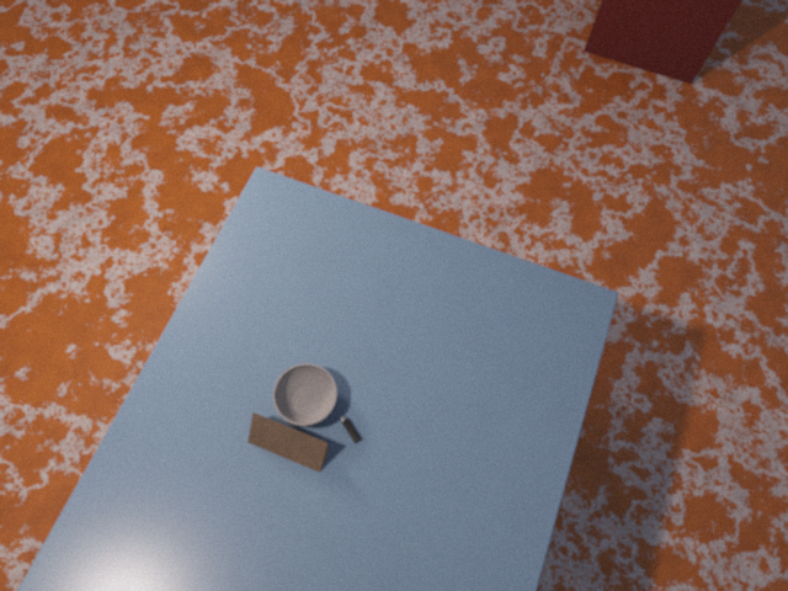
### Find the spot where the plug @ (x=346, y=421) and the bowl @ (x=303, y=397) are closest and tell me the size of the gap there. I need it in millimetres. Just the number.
24

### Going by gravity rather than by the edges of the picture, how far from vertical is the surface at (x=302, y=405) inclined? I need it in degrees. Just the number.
89

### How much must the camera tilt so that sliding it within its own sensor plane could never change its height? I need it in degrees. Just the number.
24

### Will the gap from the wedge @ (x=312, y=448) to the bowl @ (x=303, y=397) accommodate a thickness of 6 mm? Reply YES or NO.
YES.

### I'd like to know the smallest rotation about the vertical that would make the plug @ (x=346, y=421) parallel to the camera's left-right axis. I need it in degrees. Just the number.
57

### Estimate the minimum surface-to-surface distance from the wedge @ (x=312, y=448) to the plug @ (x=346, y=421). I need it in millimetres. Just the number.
40

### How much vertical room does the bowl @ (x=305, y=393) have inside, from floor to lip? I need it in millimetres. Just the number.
42

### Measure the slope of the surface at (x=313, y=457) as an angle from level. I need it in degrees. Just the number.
55

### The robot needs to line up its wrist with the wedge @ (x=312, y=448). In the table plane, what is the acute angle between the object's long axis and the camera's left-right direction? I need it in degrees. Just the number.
22

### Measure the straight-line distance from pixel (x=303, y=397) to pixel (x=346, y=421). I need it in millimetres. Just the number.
85

